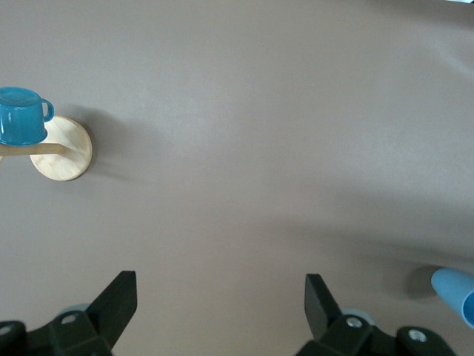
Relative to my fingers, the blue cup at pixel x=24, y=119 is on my left.
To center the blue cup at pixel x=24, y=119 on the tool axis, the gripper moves 32.0 cm to the left and 13.3 cm up.
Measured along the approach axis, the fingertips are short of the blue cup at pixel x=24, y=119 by 28.3 cm.
